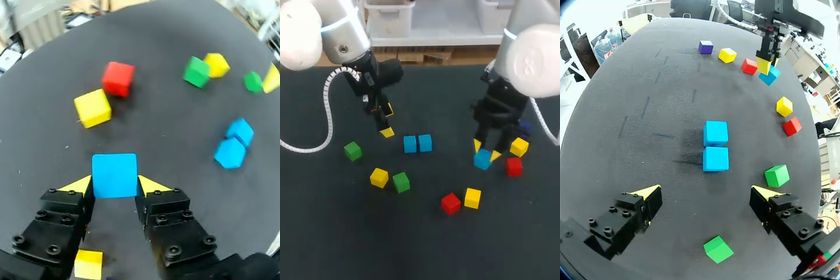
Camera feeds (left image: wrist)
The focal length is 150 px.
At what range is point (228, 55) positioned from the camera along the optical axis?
0.819ft

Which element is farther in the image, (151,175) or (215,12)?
(215,12)

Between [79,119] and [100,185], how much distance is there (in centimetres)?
11.3

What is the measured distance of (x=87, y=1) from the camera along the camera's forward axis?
118.7 centimetres

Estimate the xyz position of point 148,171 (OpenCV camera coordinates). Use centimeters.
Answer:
(1.0, 3.7, 17.9)

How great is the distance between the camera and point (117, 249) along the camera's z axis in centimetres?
15.3

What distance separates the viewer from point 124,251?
15.4cm

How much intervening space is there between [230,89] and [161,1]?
281 mm

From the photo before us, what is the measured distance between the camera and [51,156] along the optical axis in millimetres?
164

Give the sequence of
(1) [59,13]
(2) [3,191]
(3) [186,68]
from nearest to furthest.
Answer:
(2) [3,191]
(3) [186,68]
(1) [59,13]

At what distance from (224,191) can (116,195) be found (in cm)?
17.2

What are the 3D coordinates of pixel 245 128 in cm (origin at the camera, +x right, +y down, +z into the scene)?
(15.4, -1.2, 18.2)

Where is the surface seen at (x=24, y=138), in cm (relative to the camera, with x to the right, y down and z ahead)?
(-15.3, 0.2, 16.1)

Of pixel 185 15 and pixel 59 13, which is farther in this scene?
pixel 59 13

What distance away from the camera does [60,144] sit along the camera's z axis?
16.9 centimetres

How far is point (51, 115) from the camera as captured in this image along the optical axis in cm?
17.3

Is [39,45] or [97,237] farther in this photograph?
[39,45]

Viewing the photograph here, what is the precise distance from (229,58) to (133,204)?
0.33 m

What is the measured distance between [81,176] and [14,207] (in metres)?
0.12

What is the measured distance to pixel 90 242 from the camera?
0.493 feet

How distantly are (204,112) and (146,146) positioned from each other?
103 millimetres

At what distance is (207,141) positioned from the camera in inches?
7.83

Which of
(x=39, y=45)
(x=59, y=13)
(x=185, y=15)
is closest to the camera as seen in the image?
(x=185, y=15)
